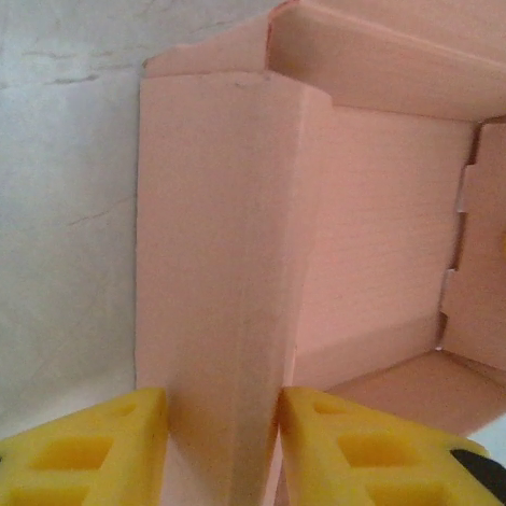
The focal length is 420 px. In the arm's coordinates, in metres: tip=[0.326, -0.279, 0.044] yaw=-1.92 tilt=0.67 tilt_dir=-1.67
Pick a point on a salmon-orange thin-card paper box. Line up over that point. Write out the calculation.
Salmon-orange thin-card paper box: at (329, 196)
Going straight down, the gripper lands at: (223, 408)
Gap right in the picture ≈ 0.056 m
Gap up in the picture ≈ 0.039 m
Picture right, in the arm's axes = (cos(yaw), sin(yaw)) = (cos(-1.92), sin(-1.92)) = (-0.342, -0.940)
Picture up, in the arm's axes = (-sin(yaw), cos(yaw)) = (0.940, -0.342)
Move = gap right × picture right + gap up × picture up = 0.056 × (-0.342, -0.940) + 0.039 × (0.940, -0.342) = (0.018, -0.066) m
Target = tip + move = (0.326, -0.279) + (0.018, -0.066) = (0.344, -0.345) m
Length of the move = √(0.018² + (-0.066)²) = 0.068 m
Lined up already (within 0.02 m)? 0.068 ≥ 0.02, so no
